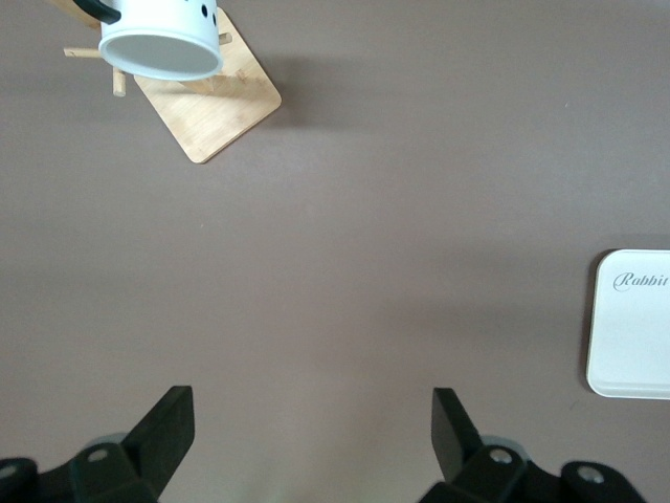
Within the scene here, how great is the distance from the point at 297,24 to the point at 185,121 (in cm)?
20.7

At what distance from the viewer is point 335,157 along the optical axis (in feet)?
1.90

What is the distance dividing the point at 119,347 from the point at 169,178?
0.28 m

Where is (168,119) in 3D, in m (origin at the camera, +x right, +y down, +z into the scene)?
(-0.244, -0.195, 0.578)

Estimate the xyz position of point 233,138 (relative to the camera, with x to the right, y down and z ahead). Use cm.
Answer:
(-14.9, -16.7, 57.9)

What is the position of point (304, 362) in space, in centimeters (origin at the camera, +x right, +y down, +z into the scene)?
(-5.2, 16.2, 62.2)

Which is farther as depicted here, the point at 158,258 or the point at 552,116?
the point at 158,258

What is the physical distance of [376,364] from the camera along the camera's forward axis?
614mm

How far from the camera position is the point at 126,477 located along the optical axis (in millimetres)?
94

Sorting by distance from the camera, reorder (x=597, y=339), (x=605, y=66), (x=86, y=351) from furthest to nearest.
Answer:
(x=86, y=351) → (x=597, y=339) → (x=605, y=66)

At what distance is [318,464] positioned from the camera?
0.64 metres

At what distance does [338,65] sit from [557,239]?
0.39 meters

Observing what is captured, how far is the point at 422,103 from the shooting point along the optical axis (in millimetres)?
561

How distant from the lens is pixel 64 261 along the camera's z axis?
62.6 centimetres

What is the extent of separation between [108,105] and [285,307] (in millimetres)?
395

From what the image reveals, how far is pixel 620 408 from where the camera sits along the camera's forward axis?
1.968 feet

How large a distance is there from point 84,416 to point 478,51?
2.689 ft

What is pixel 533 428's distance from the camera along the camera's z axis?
2.008 ft

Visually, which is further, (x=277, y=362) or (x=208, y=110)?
(x=277, y=362)

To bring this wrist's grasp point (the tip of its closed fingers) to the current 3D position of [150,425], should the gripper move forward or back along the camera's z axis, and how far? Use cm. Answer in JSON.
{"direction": "back", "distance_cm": 4.4}

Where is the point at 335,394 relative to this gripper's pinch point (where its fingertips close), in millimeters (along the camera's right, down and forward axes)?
(6, 151, 461)

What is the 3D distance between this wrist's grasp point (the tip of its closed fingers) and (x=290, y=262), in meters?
0.45

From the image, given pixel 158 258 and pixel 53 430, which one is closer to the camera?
pixel 158 258

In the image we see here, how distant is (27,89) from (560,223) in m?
0.80

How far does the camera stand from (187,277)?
61.6cm

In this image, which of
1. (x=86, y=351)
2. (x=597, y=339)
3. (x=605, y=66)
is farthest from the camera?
(x=86, y=351)

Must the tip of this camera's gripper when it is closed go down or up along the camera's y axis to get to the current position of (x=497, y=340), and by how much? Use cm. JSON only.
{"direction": "down", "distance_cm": 6.2}
